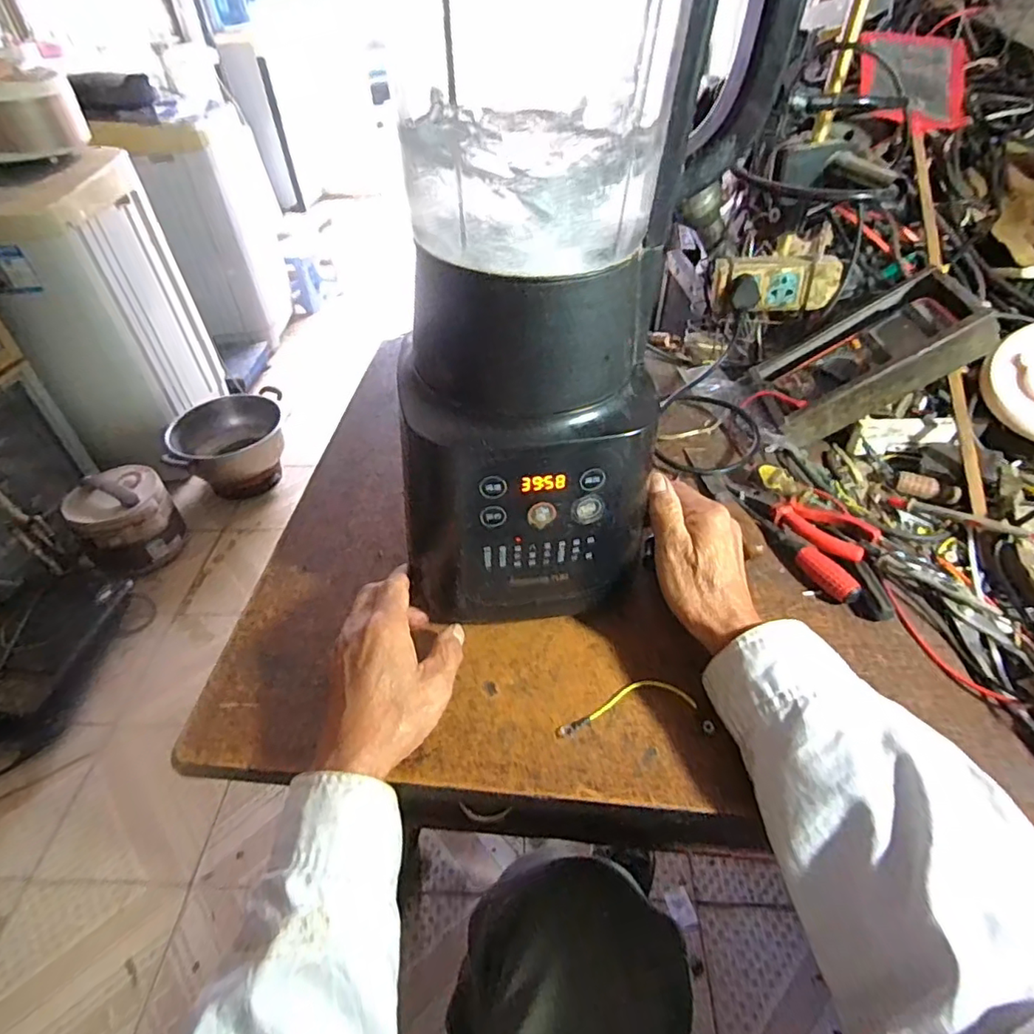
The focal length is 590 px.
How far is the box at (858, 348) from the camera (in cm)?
64.3
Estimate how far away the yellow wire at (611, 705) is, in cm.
43.2
